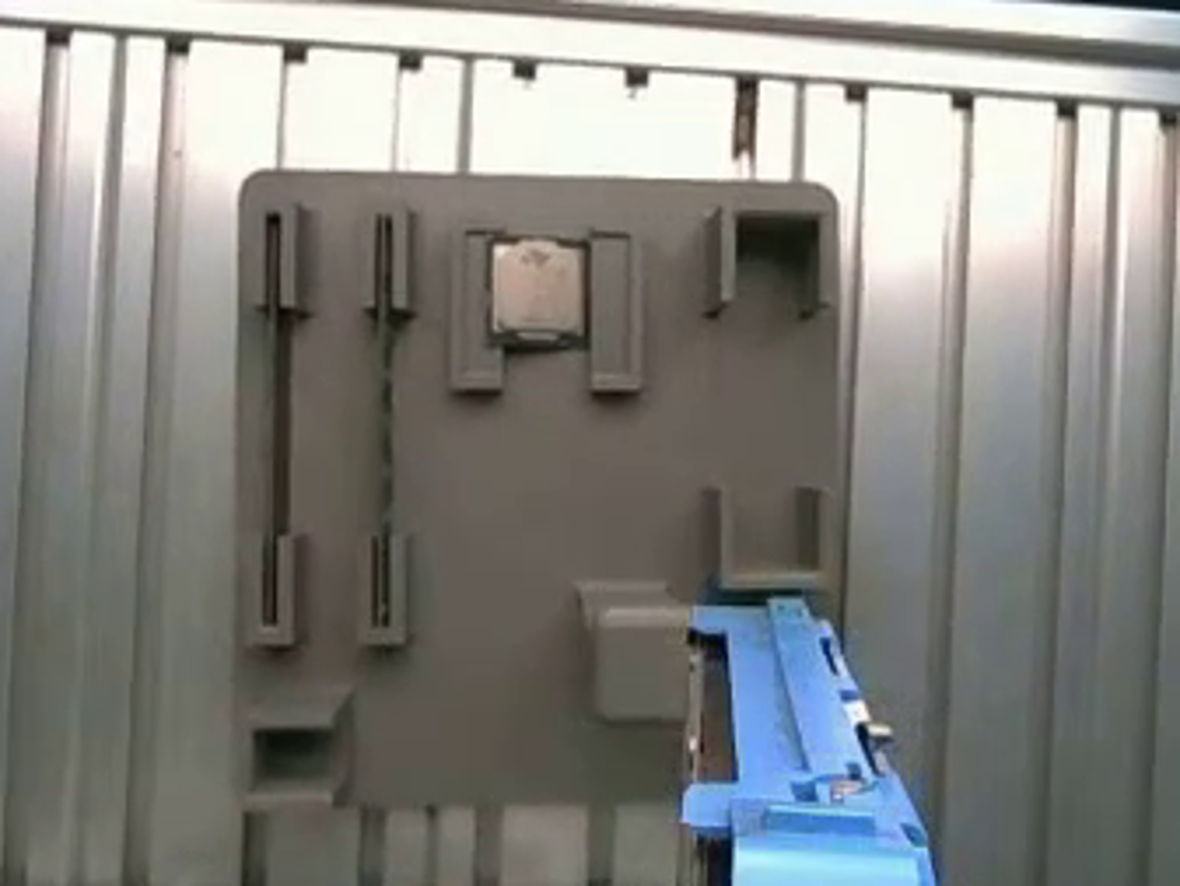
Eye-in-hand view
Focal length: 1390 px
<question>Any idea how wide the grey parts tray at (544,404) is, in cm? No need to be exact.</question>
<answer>That'd be about 20 cm.</answer>
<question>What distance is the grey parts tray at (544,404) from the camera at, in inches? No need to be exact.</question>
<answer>Depth: 19 in.</answer>
